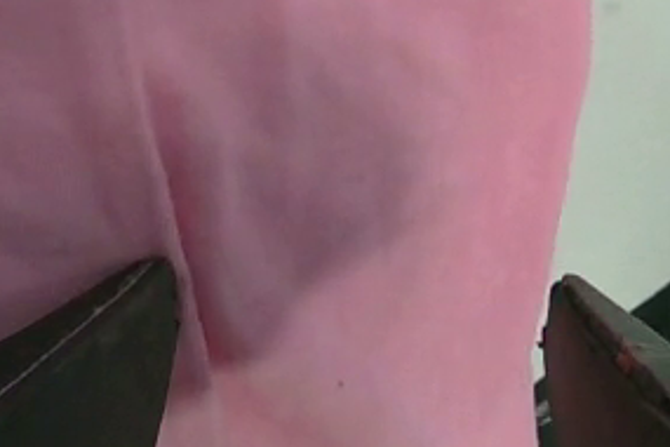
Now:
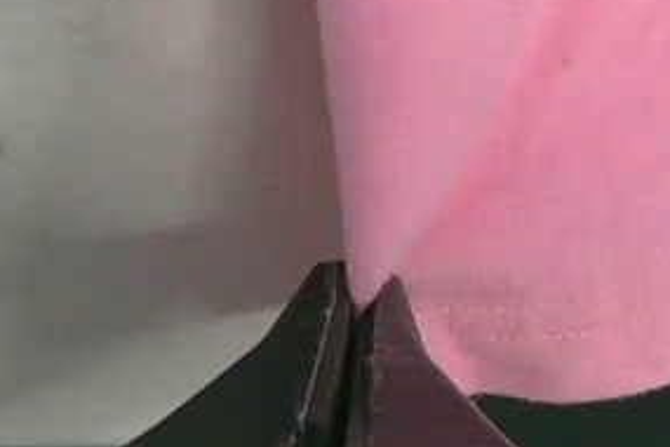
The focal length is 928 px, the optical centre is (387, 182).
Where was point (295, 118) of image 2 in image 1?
out of view
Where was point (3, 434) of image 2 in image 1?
out of view
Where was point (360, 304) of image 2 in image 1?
on the gripper
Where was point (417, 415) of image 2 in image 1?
on the gripper
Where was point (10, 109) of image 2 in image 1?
out of view
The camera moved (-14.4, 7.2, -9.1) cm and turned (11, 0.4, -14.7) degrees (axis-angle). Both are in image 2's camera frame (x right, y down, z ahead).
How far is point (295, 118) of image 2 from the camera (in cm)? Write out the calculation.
In image 1: out of view, so can't triangulate
Depth ≈ 17.2 cm
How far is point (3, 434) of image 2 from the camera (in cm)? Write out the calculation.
In image 1: out of view, so can't triangulate
Depth ≈ 16.1 cm
